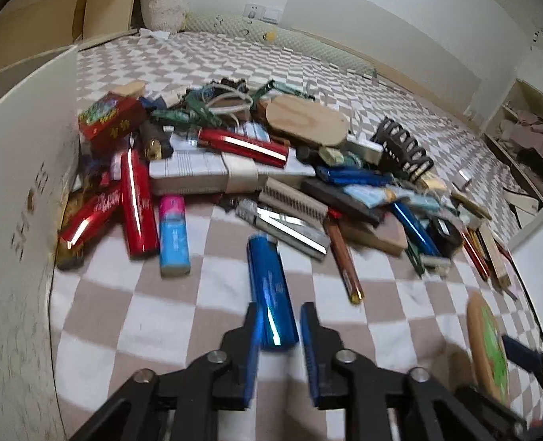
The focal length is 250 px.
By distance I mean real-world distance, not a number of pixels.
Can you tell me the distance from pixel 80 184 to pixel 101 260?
0.09 meters

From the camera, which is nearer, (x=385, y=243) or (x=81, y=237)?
(x=81, y=237)

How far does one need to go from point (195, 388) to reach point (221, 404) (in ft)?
0.03

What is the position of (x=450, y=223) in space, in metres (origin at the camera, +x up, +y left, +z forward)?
(0.003, -0.214, 0.237)

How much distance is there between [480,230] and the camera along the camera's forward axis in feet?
0.99

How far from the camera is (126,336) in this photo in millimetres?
106

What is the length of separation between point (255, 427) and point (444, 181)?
1.675 ft

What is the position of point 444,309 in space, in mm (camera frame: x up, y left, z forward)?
(-79, -164, 178)

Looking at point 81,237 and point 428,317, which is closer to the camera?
point 81,237

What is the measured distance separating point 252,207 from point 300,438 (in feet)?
0.55

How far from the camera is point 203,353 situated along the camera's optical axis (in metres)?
0.12

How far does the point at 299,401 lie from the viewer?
10.5cm

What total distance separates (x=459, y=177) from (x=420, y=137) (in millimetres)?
194

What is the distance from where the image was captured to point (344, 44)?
92.6cm

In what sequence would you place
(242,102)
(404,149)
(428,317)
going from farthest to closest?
1. (404,149)
2. (242,102)
3. (428,317)

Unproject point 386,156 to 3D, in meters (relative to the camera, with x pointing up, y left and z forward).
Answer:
(0.082, -0.140, 0.271)

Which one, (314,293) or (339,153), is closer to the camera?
(314,293)

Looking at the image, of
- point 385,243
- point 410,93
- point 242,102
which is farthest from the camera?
point 410,93

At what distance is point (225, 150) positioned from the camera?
0.20 m

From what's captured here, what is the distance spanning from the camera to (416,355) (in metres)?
0.14

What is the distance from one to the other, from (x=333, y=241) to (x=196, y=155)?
0.447 feet

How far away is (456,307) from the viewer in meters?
0.18

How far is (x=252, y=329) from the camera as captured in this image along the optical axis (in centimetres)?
9.3
